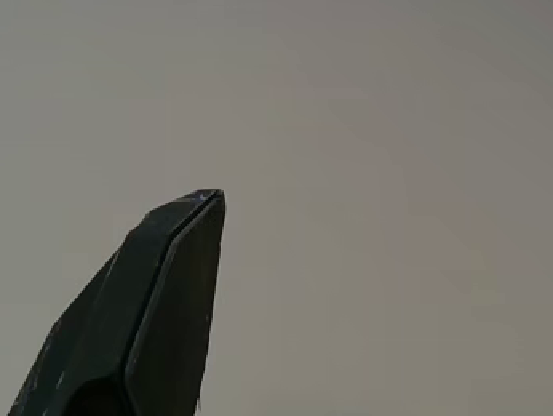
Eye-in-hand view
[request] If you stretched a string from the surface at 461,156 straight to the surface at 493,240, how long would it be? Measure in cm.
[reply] Close to 8.0 cm.
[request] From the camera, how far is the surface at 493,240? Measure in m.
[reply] About 0.304 m from the camera.
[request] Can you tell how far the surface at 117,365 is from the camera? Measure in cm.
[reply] About 8.0 cm from the camera.
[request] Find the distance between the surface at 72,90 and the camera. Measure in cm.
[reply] The depth is 40.0 cm.
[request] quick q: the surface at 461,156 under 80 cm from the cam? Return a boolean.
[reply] True
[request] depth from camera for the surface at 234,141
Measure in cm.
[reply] I'd estimate 36.4 cm.
